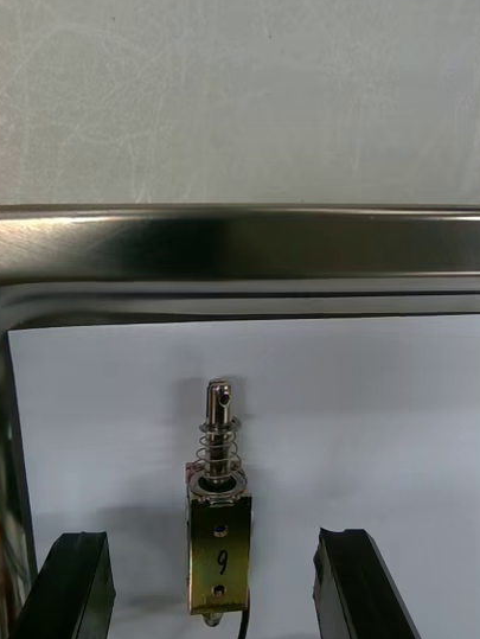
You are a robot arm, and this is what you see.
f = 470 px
Q1. Say the depth of point column 274, row 515. (in m) Digits only.
A1. 0.118

Q2. Work out how far point column 190, row 161 is from the camera's viewpoint. (in m) Digits only.
A2. 0.098

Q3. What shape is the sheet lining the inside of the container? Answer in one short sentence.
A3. The part of it in view is flat with straight edges and a squared corner.

Q4. How far is point column 237, row 132 from where the picture was taken in m? Digits only.
A4. 0.098

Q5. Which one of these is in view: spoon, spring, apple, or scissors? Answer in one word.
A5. Spring

Q6. Looking from the camera, how much further away is point column 183, row 126 than the metal tray at column 230, row 241 in m? Digits only.
A6. 0.024

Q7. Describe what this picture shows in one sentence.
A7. A small metal device with a plunger, a coil spring and a handwritten mark on its brassy body lies on white paper in a shiny metal tray, with two dark gripper fingers at the bottom of the view.

